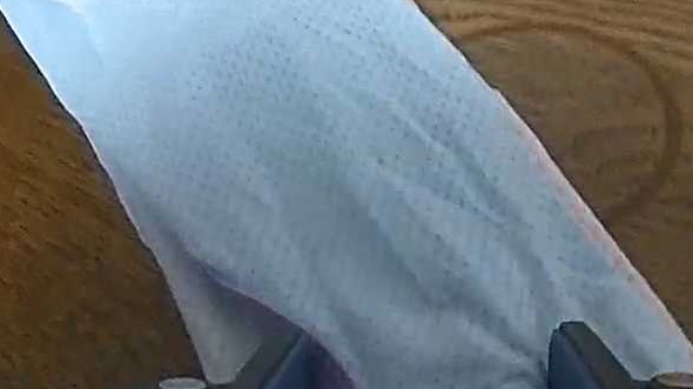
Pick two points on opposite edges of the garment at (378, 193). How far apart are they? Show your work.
Real size ≈ 8.8 cm
Endpoints: (178, 302), (517, 118)
Apparent size = √((517 − 178)² + (302 − 118)²) = 386 px
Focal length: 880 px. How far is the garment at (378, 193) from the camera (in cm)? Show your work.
Depth = focal length × real size / apparent size = 880 × 8.8 / 386 = 20.1 cm
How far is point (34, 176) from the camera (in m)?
0.231
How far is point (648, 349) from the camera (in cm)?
15.2
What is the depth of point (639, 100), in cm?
22.1
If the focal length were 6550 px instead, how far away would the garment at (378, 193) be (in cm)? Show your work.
Depth = focal length × real size / apparent size = 6550 × 8.8 / 386 = 149.3 cm
